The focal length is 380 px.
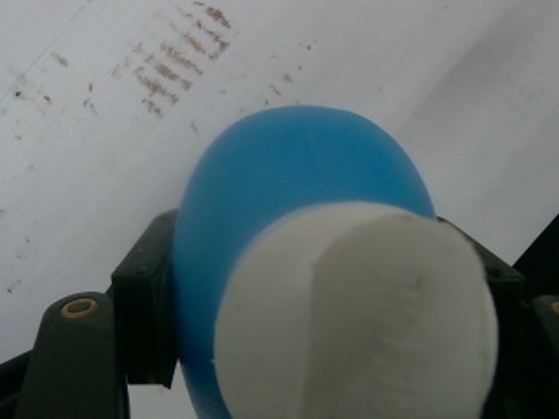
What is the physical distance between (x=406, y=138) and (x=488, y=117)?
0.054 meters

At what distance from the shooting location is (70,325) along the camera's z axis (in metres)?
0.064

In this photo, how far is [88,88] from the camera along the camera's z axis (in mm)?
214

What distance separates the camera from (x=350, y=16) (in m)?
0.228

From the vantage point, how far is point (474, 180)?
241 mm

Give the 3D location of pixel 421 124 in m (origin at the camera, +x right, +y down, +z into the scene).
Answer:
(0.087, -0.052, 0.236)

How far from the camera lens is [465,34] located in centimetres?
23.6

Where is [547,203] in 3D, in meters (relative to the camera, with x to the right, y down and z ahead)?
(0.169, -0.004, 0.247)

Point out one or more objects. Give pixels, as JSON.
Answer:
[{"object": "white cap", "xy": [351, 315]}, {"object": "blue bottle", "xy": [282, 164]}]

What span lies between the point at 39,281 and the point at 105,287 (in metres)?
0.039

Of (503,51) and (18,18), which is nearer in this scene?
(18,18)

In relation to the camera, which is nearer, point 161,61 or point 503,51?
point 161,61

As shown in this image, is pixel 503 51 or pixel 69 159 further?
pixel 503 51

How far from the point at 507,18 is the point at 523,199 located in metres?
0.112

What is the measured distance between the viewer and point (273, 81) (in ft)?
0.740

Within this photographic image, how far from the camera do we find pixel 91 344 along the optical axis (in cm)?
6.0

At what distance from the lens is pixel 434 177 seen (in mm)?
239

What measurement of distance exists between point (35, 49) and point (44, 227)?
0.340 ft
